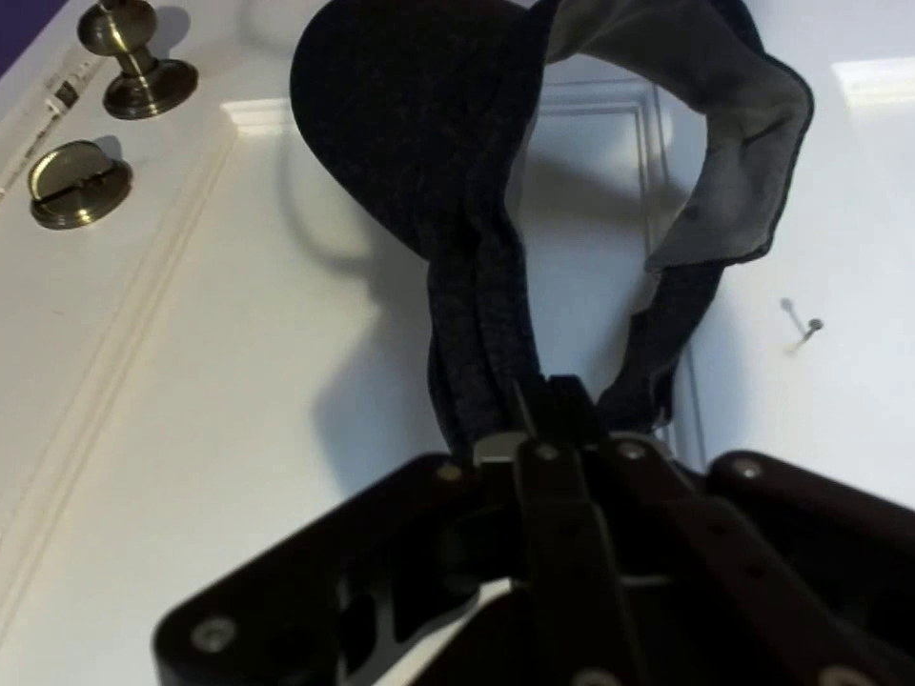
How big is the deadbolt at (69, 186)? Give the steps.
Real size ≈ 6.1 cm
Endpoints: (30, 207), (121, 161)
Size in the image = sqrt((121 - 30)^2 + (207 - 161)^2) = 102 px
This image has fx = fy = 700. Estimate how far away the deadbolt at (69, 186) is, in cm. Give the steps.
Distance from the camera = focal length * real size / size in the image = 700 * 6.1 / 102 = 41.9 cm
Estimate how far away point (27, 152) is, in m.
0.49
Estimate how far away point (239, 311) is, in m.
0.39
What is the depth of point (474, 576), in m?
0.12
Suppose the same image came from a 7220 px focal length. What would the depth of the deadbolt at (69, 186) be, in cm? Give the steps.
Distance from the camera = focal length * real size / size in the image = 7220 * 6.1 / 102 = 431.8 cm
